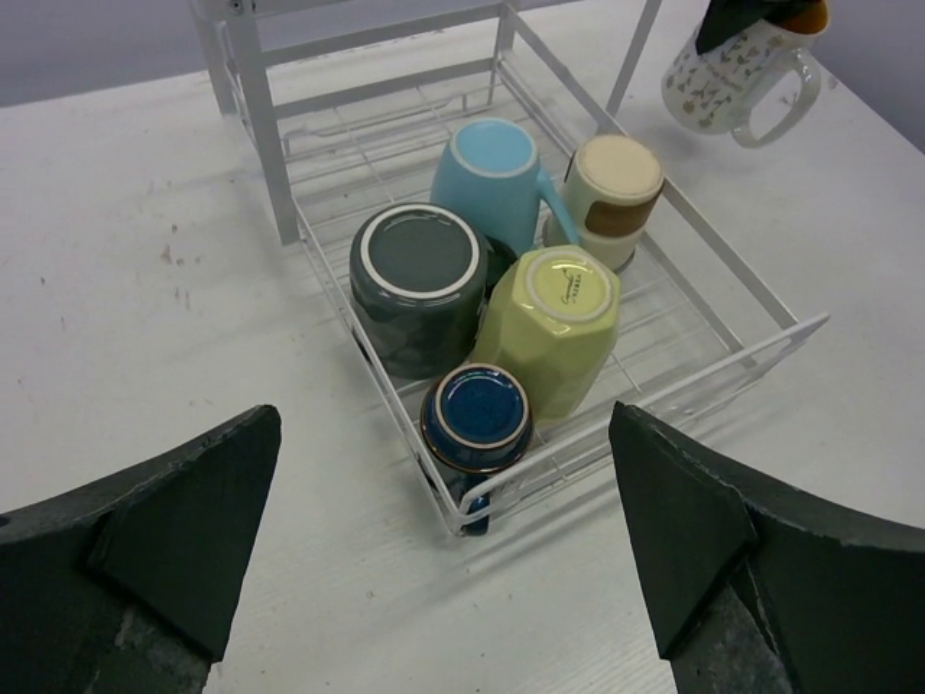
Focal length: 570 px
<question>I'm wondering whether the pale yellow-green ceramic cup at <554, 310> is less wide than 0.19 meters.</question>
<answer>Yes.</answer>
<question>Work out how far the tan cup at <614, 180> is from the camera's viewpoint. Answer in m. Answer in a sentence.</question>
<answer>The tan cup at <614, 180> sits about 0.383 meters away.</answer>
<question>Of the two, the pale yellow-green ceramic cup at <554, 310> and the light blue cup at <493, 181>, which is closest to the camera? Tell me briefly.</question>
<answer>The pale yellow-green ceramic cup, it seems.</answer>
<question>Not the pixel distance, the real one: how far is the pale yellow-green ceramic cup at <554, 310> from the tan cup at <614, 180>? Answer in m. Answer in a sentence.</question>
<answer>My estimate is 0.140 meters.</answer>
